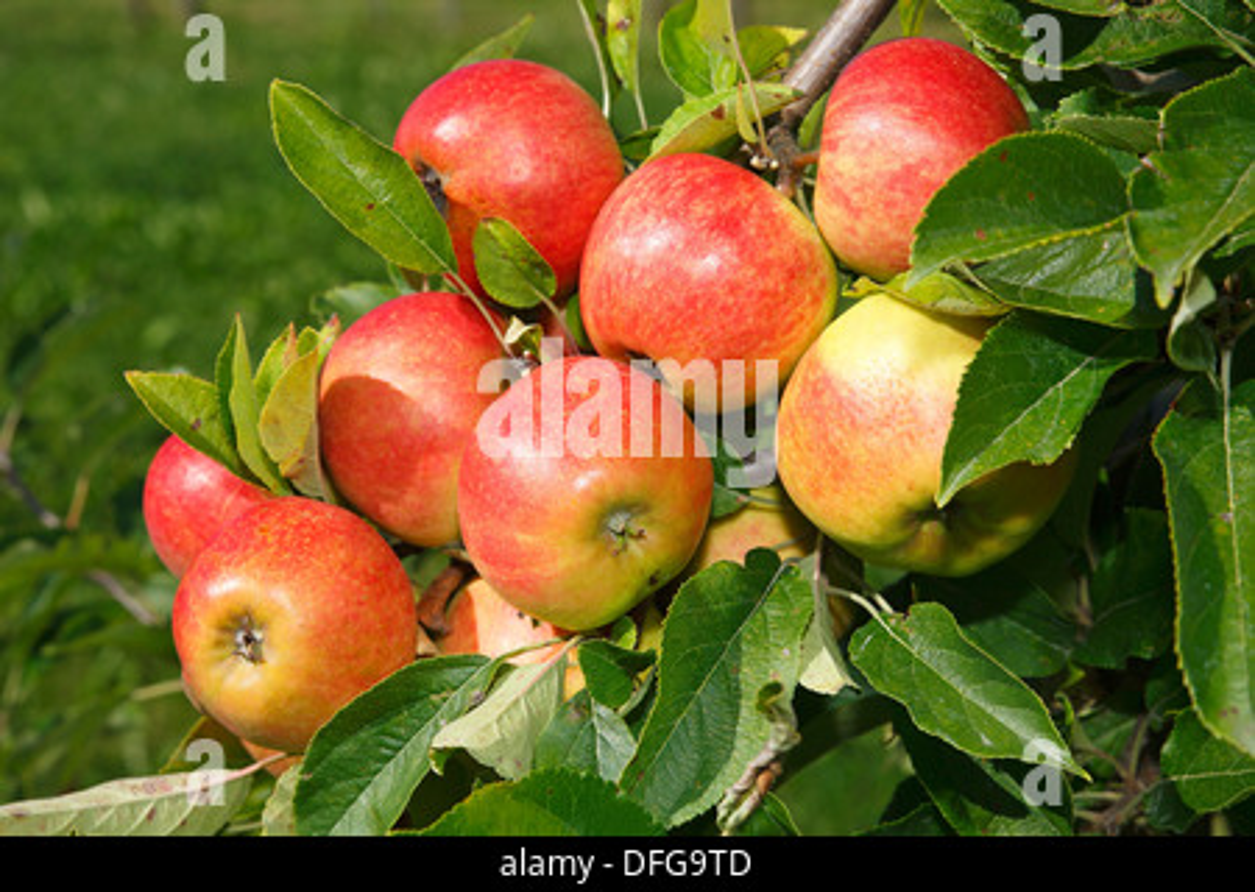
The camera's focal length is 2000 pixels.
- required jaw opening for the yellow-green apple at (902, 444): 76 millimeters
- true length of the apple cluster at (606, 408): 274 millimeters
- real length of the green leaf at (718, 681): 76 millimeters
